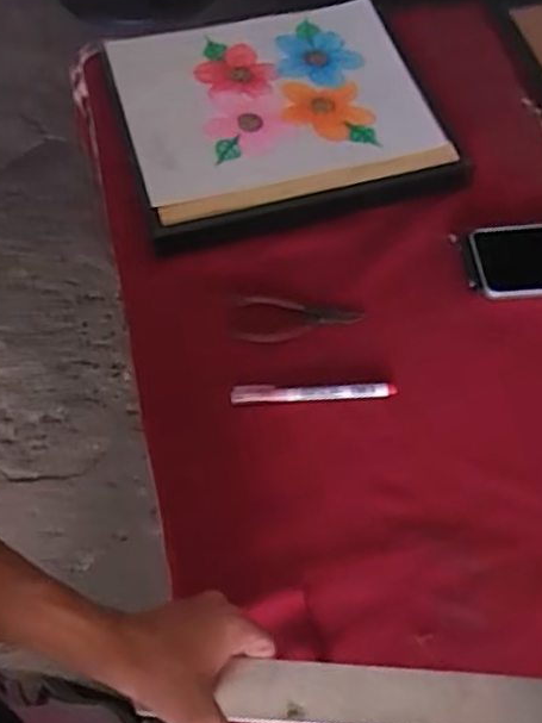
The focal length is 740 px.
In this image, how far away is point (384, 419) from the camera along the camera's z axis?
63.6cm

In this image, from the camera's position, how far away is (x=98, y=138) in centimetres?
78.7

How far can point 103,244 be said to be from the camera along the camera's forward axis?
5.473 feet

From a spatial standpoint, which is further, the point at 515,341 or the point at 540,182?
the point at 540,182

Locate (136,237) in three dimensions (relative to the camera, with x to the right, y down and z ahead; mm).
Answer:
(-126, -116, 687)

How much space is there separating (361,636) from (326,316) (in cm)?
26.9

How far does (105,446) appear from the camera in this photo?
4.820 feet

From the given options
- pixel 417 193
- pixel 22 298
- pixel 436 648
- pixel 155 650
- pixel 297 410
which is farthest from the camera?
pixel 22 298

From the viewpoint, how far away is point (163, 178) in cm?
69.9

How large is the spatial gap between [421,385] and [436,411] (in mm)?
26

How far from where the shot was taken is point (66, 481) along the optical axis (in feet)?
4.733

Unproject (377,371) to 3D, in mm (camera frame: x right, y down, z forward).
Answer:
(92, 7, 648)

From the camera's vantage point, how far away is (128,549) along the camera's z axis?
1.374 metres

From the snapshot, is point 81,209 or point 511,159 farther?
point 81,209

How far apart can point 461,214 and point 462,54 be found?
0.750ft

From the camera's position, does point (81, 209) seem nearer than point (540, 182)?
No

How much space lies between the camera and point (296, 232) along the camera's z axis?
2.325ft

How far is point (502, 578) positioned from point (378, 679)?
0.141 meters

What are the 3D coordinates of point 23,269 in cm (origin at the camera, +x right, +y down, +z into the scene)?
(-55.5, -20.7, 165.1)

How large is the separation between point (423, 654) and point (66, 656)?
258 mm

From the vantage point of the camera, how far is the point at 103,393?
1.516m

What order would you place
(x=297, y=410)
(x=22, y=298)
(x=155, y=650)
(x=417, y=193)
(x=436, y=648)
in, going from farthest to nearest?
(x=22, y=298) > (x=417, y=193) > (x=297, y=410) > (x=436, y=648) > (x=155, y=650)

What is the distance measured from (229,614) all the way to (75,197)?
144.5 cm
